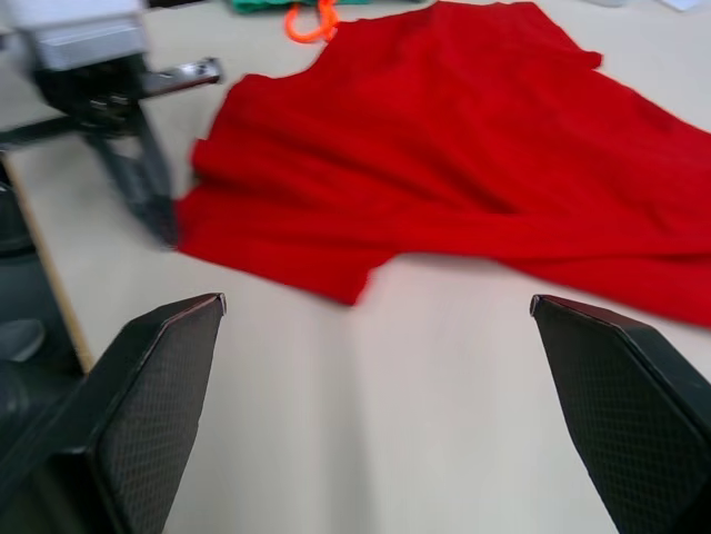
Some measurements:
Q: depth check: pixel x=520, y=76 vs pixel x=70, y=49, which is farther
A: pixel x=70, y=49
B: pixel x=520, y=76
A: B
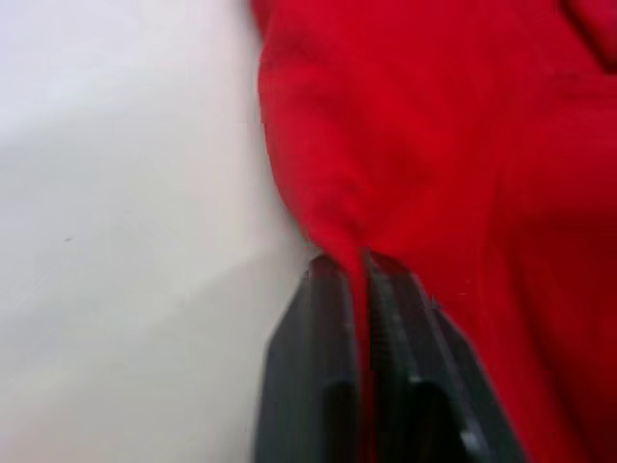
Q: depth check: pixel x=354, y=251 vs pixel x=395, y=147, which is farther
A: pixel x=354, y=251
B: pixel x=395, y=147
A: B
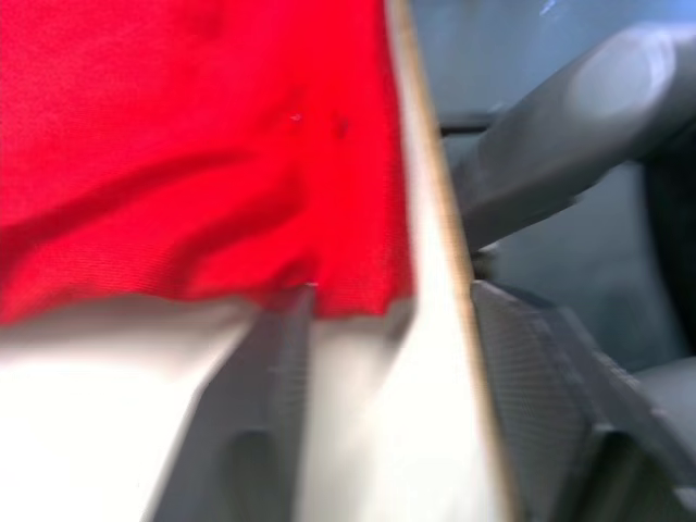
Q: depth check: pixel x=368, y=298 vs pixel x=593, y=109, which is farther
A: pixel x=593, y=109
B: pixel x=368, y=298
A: A
